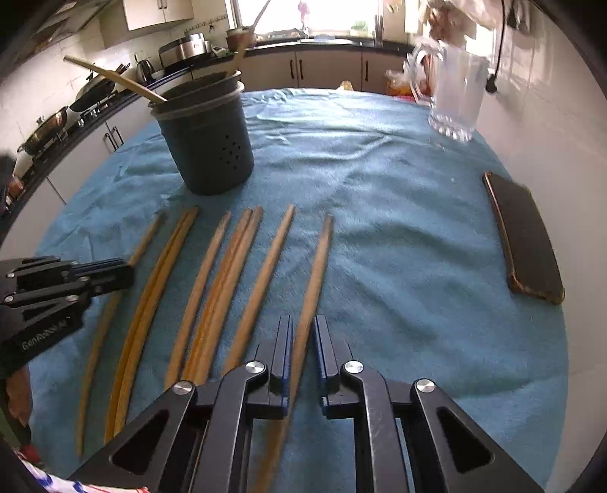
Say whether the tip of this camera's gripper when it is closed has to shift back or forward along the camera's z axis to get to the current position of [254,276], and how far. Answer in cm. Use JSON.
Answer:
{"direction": "forward", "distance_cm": 2.2}

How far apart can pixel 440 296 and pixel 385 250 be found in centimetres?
5.0

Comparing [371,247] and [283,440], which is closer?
[283,440]

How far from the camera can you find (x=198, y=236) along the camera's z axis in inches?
6.87

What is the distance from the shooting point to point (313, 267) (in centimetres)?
15.1

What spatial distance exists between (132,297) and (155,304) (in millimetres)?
30

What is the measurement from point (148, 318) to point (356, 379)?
0.455ft

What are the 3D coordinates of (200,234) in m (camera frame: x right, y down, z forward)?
(-0.080, -0.022, 0.176)

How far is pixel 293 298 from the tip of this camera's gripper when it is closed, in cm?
1.9

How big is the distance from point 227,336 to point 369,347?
8.2 cm

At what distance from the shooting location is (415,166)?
210 millimetres

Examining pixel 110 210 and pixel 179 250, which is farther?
pixel 110 210

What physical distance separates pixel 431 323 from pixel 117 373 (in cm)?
21.1

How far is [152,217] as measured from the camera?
195 mm

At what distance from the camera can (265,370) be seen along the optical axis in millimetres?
72

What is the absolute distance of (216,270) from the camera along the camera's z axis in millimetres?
155

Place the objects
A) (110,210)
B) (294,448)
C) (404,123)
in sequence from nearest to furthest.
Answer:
1. (294,448)
2. (110,210)
3. (404,123)

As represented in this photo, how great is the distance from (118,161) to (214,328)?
1.294 feet

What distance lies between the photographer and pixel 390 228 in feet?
0.54

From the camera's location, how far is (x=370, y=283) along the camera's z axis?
142 mm

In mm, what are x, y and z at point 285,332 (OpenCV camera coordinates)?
(-6, 32, 104)

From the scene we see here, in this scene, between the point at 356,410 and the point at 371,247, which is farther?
the point at 371,247

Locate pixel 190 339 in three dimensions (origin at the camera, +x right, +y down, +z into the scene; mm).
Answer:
(-67, 48, 127)

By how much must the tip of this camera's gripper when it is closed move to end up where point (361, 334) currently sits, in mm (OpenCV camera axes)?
(34, 5, -5)

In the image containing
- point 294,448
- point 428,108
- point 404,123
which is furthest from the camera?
point 428,108

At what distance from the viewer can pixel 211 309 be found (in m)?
0.14

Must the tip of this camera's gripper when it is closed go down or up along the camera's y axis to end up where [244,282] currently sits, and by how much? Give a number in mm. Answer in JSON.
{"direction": "up", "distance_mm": 23}
